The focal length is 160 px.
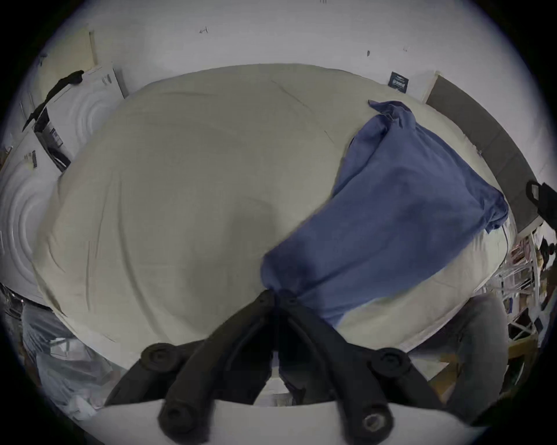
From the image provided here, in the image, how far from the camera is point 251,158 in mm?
186

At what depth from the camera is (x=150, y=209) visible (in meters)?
0.151

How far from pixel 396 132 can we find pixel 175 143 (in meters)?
0.375

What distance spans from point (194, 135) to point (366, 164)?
25.1 cm

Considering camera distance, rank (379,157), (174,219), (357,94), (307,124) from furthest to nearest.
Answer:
(357,94) → (307,124) → (379,157) → (174,219)

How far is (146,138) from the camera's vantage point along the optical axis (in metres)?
0.212

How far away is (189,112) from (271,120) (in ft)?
0.583

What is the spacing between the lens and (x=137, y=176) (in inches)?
6.75

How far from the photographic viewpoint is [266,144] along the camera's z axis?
7.84 inches

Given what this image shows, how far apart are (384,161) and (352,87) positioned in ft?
1.533

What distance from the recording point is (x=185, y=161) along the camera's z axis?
0.182 metres

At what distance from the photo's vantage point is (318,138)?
0.216 m

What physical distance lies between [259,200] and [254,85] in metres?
0.373

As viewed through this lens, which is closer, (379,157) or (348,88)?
(379,157)

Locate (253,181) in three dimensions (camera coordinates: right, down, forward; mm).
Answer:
(-27, -44, 170)

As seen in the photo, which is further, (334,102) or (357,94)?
(357,94)

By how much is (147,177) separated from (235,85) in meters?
0.347

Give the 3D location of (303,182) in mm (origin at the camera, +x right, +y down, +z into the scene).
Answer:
(27, -45, 174)

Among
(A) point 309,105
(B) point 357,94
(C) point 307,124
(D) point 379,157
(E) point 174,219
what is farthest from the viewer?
(B) point 357,94

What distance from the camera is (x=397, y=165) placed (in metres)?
0.179

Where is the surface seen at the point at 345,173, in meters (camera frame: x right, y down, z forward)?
(0.079, -0.059, 0.179)

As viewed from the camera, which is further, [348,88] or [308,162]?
[348,88]

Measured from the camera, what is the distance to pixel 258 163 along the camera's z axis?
182 millimetres
